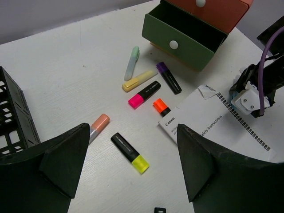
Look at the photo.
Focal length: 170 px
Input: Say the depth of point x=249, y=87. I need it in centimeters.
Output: 36.6 cm
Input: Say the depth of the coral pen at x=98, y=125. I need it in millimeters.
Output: 400 mm
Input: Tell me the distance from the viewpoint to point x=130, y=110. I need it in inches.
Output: 17.6 in
